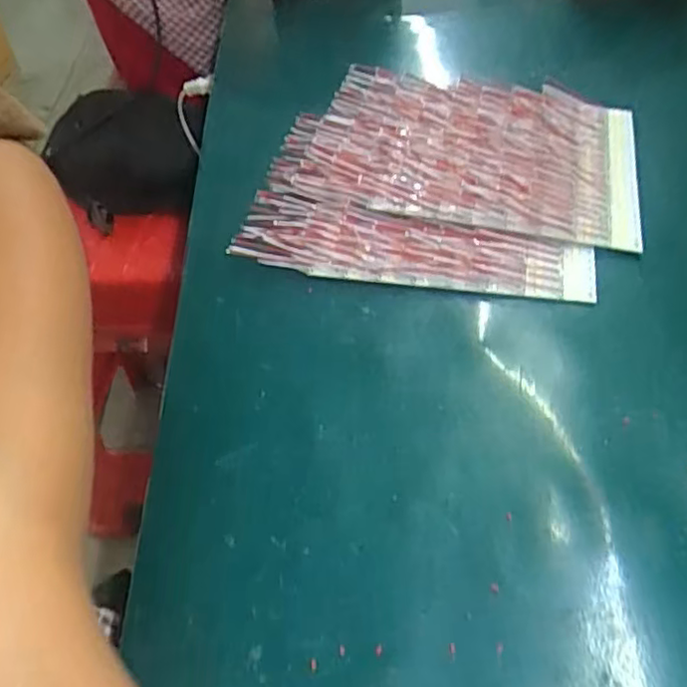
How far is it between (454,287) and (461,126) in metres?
0.122

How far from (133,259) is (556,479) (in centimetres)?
59.0

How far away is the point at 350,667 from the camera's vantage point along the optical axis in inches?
8.27

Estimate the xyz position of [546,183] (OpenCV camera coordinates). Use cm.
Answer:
(10.9, -8.6, 36.1)

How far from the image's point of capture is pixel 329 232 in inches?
13.89

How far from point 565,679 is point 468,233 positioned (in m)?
0.209

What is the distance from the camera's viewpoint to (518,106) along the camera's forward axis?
409 millimetres

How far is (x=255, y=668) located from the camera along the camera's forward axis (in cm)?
21.1

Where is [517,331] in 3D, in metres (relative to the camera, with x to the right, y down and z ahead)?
(0.079, -0.006, 0.305)

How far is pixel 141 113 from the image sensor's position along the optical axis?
0.764m

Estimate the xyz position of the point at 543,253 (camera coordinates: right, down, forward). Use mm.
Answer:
(99, -45, 333)

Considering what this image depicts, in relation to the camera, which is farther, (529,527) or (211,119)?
(211,119)

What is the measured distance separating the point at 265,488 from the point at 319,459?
0.078 ft

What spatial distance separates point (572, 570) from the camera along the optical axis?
0.226 metres

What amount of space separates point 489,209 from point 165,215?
0.530 m

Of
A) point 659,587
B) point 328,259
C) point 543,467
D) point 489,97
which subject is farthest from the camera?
point 489,97

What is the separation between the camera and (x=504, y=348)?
298 millimetres

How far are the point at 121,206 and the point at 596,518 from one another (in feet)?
2.309

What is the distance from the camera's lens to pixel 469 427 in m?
0.271

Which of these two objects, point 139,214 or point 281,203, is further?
point 139,214

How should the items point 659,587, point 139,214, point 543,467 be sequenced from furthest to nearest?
1. point 139,214
2. point 543,467
3. point 659,587

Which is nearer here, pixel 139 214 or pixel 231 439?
pixel 231 439

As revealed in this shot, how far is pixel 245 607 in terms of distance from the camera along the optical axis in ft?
0.741
